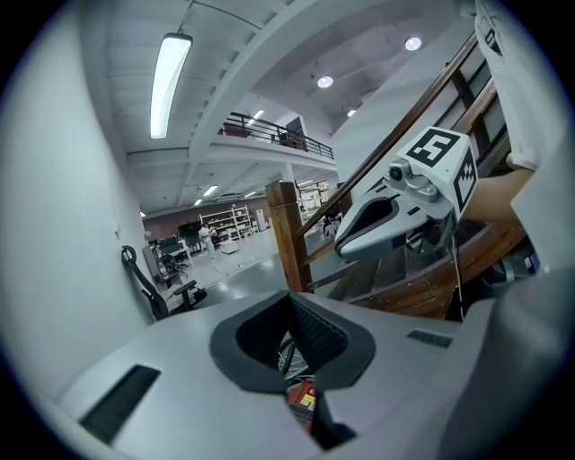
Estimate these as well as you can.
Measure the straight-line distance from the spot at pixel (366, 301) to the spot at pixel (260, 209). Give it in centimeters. 601.6 cm
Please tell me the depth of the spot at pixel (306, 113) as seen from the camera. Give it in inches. 192.8 in
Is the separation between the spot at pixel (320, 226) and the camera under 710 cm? Yes
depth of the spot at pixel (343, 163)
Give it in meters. 1.892 m
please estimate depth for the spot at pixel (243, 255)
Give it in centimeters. 442.8 cm
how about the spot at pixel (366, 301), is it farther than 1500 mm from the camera No
